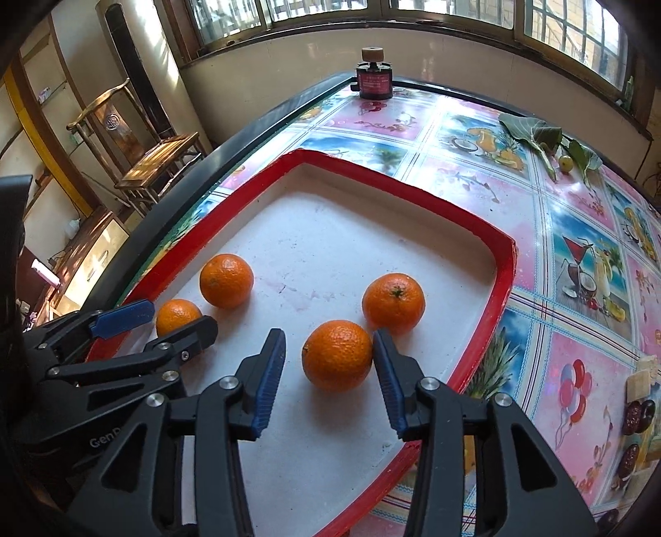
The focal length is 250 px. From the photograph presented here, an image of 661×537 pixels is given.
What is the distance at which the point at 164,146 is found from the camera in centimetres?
102.4

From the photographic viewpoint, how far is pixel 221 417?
6.0cm

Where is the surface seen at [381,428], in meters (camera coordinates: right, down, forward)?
(0.028, 0.080, 0.111)

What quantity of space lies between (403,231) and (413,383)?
11.7 centimetres

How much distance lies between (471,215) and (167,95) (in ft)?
5.564

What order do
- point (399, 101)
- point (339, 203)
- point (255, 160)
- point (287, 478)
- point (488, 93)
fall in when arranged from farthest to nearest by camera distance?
point (488, 93)
point (399, 101)
point (255, 160)
point (339, 203)
point (287, 478)

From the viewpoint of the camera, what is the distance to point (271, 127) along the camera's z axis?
291 millimetres

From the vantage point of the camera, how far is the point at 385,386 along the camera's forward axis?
8.9 centimetres

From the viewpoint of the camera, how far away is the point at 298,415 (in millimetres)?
120

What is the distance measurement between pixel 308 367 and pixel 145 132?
162.4cm

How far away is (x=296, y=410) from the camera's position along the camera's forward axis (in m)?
0.122

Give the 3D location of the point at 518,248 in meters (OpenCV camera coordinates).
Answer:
(0.148, -0.019, 0.155)

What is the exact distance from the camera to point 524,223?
0.166m

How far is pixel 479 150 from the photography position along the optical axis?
0.739 ft

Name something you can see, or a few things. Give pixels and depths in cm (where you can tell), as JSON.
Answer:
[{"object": "red-rimmed white tray", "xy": [413, 193], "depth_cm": 16.1}, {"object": "small fruit", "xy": [566, 164]}, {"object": "cork lid", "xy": [372, 53]}]

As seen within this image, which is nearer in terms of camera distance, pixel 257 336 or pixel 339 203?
pixel 257 336

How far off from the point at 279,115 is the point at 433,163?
9.07 inches

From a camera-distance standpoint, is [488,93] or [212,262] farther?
[488,93]
